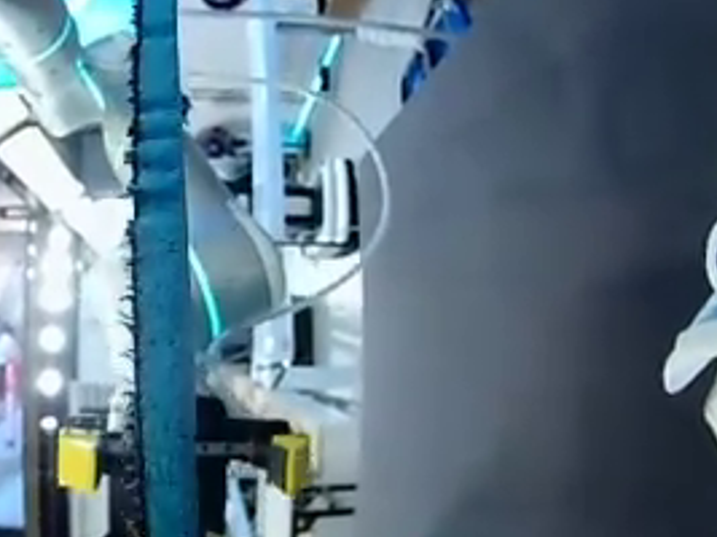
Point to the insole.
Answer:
[165, 280]

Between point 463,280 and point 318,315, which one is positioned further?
point 318,315

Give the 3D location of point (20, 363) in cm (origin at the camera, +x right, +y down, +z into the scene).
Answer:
(-380.5, 107.1, 556.5)

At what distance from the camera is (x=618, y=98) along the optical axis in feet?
1.29

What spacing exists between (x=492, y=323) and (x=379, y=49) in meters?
2.95

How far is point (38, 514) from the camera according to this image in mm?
5383

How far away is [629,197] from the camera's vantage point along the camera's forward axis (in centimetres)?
39.0

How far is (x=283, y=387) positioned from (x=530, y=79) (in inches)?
69.14

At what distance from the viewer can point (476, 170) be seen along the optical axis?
630 millimetres

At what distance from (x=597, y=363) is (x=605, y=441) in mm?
60

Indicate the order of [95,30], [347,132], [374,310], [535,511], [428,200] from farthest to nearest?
[347,132], [95,30], [374,310], [428,200], [535,511]

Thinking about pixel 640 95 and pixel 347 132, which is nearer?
pixel 640 95

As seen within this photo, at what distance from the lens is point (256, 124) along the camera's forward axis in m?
2.58

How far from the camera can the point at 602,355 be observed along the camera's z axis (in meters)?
0.42

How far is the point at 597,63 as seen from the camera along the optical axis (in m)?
0.41

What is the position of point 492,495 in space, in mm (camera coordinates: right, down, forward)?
(151, 225, 550)

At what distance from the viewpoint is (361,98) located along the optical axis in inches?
143.40

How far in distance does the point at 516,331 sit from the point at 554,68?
24.7cm
